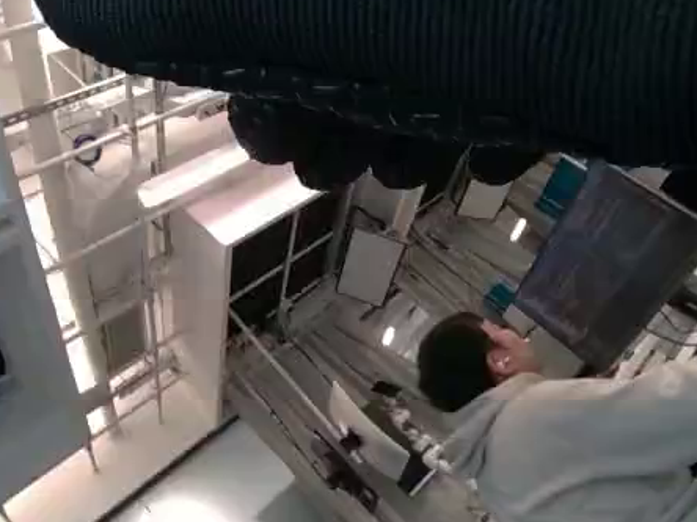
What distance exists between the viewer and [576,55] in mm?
57

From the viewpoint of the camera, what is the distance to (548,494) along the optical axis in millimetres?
1011

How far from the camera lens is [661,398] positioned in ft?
3.001

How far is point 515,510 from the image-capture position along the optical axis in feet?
3.462

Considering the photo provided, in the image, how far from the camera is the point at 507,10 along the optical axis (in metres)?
0.058

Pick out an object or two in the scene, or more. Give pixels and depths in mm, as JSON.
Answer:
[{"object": "person", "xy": [584, 444], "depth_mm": 961}]

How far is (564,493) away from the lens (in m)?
1.002

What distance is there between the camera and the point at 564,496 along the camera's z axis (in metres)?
1.005
